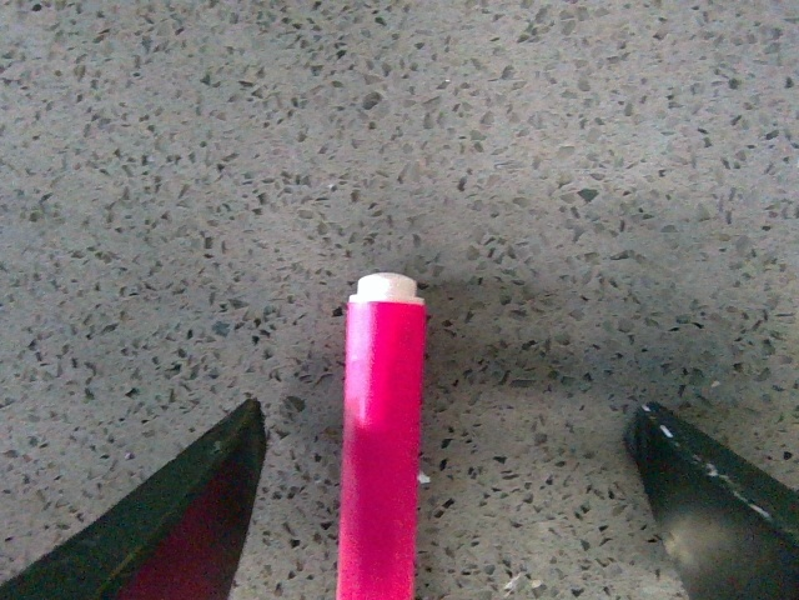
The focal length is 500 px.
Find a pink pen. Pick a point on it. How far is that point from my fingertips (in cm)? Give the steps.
Where the fingertips would meet: pixel (438, 417), depth ≈ 10.0 cm
Pink pen: pixel (381, 436), depth ≈ 9.4 cm
Forward = object depth - fingertip depth = 9.4 - 10.0 = -0.6 cm
Right of the fingertips ≈ -1.1 cm
Down from the fingertips ≈ 0.2 cm
Distance = sqrt(forward^2 + right^2 + down^2) = sqrt((-0.6)^2 + (-1.1)^2 + 0.2^2) = 1.3 cm
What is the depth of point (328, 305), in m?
0.109
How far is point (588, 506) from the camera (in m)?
0.101
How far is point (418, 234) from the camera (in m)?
0.108
